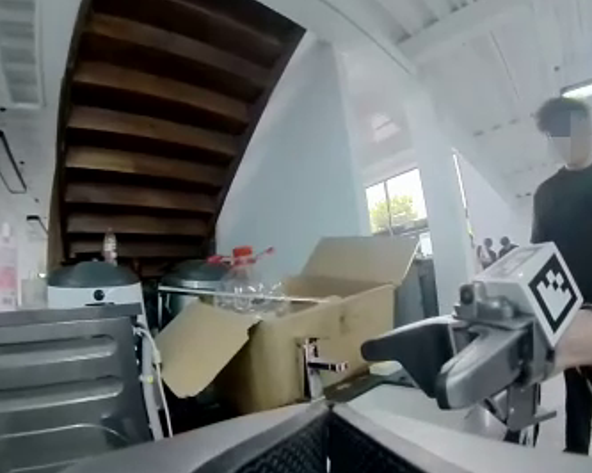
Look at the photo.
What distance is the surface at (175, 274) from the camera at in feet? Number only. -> 5.1
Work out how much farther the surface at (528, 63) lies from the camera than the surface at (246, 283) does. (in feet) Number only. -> 2.9
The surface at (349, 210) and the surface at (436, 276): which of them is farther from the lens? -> surface at (436, 276)
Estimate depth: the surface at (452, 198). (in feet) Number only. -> 5.7
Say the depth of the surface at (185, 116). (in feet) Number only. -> 5.8
